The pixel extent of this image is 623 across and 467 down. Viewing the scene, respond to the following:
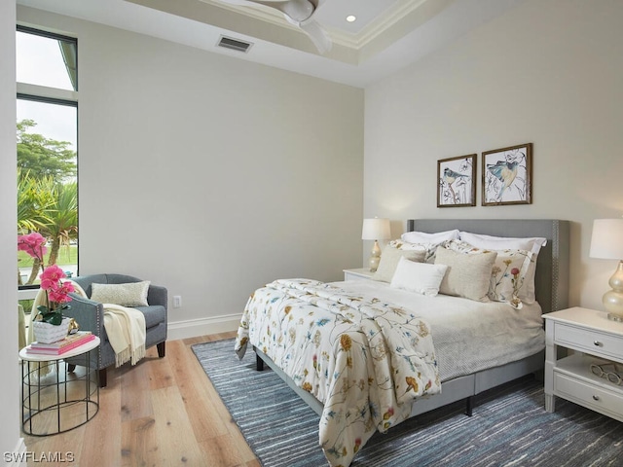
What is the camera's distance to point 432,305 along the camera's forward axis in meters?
2.54

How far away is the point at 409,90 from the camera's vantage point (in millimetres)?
4289

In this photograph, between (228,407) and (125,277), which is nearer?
(228,407)

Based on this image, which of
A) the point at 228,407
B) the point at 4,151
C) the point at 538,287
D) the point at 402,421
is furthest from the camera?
the point at 538,287

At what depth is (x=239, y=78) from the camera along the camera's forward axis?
4.14m

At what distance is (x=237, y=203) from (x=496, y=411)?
10.4ft

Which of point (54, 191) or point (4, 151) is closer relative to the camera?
point (4, 151)

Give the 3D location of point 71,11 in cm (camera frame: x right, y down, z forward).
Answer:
(-219, -203, 322)

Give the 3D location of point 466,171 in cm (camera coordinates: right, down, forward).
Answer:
(158, -63, 360)

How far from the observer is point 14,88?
5.65 ft

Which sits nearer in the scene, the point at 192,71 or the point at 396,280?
the point at 396,280

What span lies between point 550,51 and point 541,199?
1224mm

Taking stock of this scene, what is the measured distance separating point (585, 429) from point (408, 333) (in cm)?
132

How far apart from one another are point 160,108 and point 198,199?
1.02 m

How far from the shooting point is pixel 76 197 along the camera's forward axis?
3.43m

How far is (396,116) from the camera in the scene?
4500mm

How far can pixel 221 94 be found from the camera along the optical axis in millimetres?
4039

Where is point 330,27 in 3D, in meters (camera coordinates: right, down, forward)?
(0.22, -2.35, 4.03)

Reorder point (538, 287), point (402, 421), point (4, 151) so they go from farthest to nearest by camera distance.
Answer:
point (538, 287), point (402, 421), point (4, 151)

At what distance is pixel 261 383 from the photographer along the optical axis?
2.80m

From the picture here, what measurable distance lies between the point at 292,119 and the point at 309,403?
3.43 metres

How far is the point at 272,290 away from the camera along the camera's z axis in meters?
2.98

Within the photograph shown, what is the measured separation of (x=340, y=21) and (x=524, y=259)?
310 cm
